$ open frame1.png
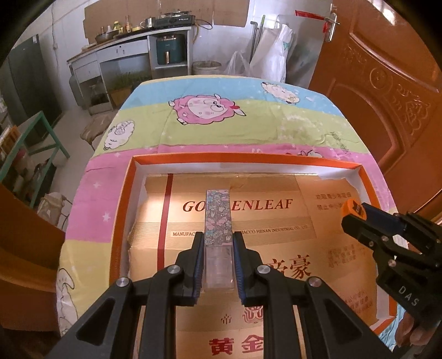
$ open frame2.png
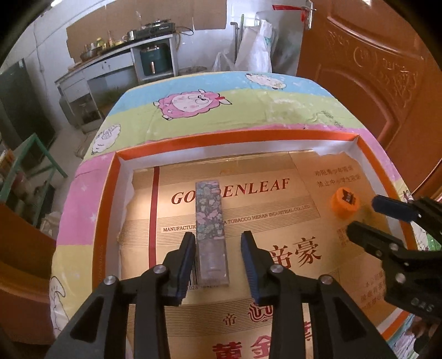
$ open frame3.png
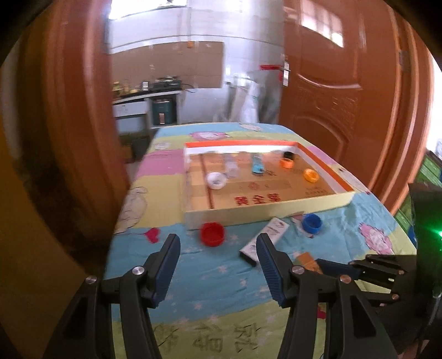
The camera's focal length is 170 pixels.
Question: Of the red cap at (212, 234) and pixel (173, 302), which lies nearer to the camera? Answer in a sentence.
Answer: The red cap at (212, 234) and pixel (173, 302) differ in depth, and the closer of them is pixel (173, 302).

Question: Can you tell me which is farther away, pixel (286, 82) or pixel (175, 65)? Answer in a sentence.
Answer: Measured from the camera, the farther of pixel (286, 82) and pixel (175, 65) is pixel (175, 65).

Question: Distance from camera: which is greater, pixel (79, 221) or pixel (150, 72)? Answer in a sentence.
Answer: Of the pair pixel (79, 221) and pixel (150, 72), the one farther out is pixel (150, 72).

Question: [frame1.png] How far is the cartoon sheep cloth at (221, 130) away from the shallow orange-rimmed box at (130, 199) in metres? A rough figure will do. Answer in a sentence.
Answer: The segment joining the cartoon sheep cloth at (221, 130) and the shallow orange-rimmed box at (130, 199) has a length of 0.16 m.

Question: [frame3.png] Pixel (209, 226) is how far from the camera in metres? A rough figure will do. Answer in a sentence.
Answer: The camera is separated from pixel (209, 226) by 0.21 m.

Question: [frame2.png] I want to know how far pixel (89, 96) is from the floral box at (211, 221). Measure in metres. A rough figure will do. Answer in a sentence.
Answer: The distance of pixel (89, 96) from the floral box at (211, 221) is about 1.84 m.

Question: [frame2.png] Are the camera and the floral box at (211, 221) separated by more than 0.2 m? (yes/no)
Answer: No

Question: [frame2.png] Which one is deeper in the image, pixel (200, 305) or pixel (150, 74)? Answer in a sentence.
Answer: Between pixel (150, 74) and pixel (200, 305), the greater distance from the camera belongs to pixel (150, 74).

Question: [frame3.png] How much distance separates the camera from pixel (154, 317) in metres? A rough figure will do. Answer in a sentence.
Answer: Pixel (154, 317) has a depth from the camera of 0.12 m.

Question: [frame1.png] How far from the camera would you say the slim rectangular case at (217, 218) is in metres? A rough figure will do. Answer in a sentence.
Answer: The slim rectangular case at (217, 218) lies at roughly 0.12 m from the camera.

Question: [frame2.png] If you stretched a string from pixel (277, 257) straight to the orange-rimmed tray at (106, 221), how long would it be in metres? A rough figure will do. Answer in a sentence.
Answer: Pixel (277, 257) and the orange-rimmed tray at (106, 221) are 0.14 m apart.

